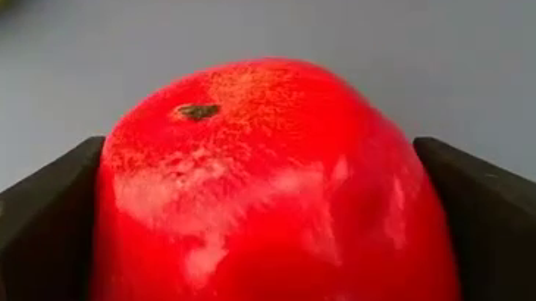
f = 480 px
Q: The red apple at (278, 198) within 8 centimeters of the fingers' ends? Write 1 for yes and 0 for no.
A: 1
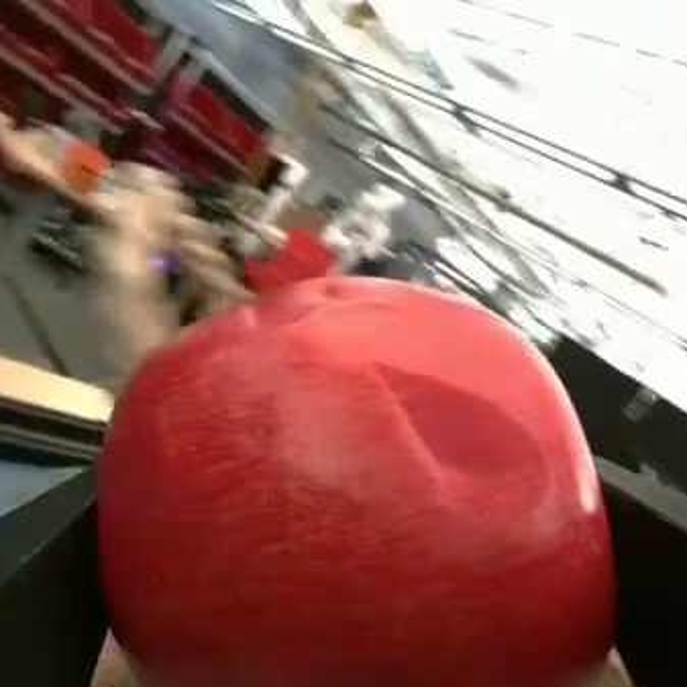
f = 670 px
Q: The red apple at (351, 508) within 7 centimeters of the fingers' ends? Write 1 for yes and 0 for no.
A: 1
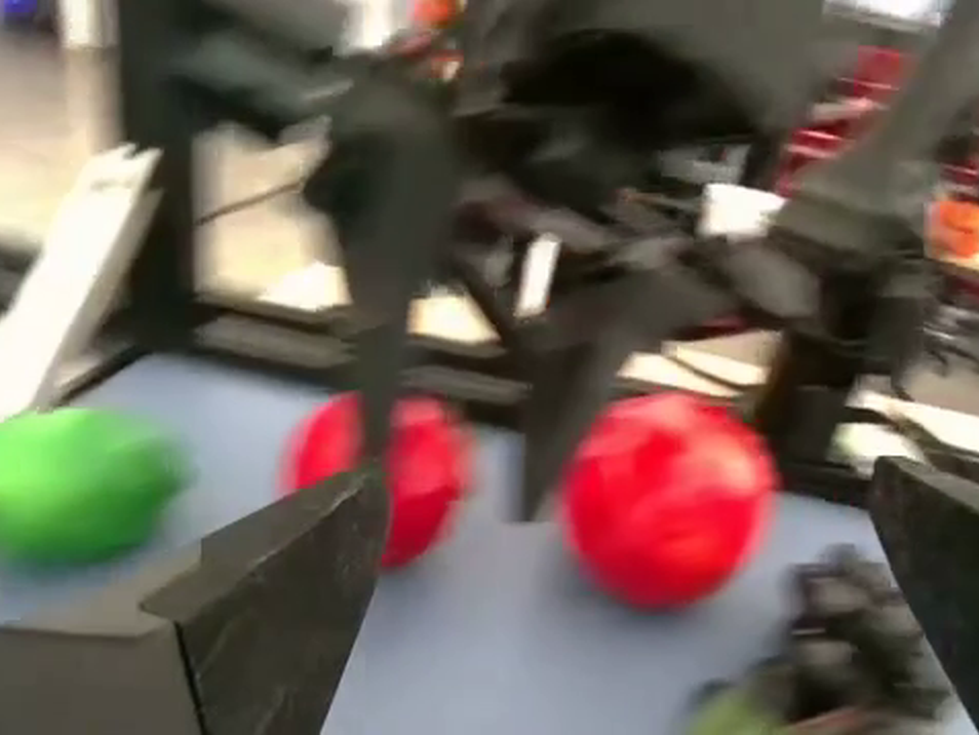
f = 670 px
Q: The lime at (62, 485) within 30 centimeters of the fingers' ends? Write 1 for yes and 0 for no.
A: 1
